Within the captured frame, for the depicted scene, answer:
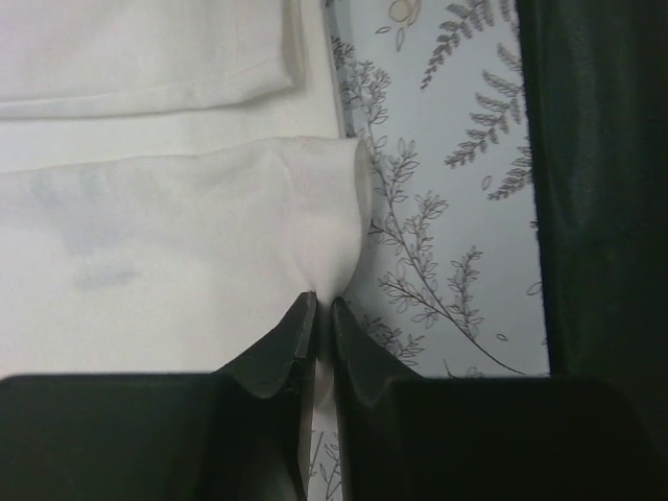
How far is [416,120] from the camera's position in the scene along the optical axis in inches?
5.78

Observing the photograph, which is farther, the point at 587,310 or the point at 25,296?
the point at 25,296

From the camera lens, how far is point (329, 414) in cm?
16.5

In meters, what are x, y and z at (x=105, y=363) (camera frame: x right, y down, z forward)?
(-0.094, 0.047, 0.173)

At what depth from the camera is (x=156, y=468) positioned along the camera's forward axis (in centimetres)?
3.0

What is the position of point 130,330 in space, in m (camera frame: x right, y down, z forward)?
(-0.081, 0.032, 0.169)

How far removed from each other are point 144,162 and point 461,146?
119 millimetres

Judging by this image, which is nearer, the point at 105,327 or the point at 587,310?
the point at 587,310

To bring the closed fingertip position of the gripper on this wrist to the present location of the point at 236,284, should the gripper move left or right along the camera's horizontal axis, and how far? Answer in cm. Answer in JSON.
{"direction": "left", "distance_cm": 3.3}

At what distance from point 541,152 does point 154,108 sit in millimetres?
142

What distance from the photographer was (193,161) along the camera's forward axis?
153 millimetres

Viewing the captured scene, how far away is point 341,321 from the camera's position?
11.4 centimetres

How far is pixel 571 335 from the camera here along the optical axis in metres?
0.15

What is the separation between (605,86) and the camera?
0.451 ft

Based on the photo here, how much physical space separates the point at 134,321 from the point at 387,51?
14.4 centimetres

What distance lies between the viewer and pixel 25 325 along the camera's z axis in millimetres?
176

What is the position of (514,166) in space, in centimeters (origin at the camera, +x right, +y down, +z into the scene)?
(6.7, -3.1, 14.5)

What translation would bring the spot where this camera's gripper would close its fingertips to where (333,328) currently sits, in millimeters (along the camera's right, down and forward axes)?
(4, 5, -23)

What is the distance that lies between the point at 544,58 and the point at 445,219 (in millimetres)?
64

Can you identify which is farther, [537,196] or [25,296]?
[25,296]

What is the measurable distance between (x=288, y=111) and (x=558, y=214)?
0.10m

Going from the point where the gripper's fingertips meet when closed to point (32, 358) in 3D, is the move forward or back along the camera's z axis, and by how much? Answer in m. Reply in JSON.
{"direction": "forward", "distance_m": 0.029}

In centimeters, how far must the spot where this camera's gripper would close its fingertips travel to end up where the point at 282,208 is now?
3.8

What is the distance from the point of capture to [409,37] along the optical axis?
5.63 inches

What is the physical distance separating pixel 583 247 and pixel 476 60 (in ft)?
0.25
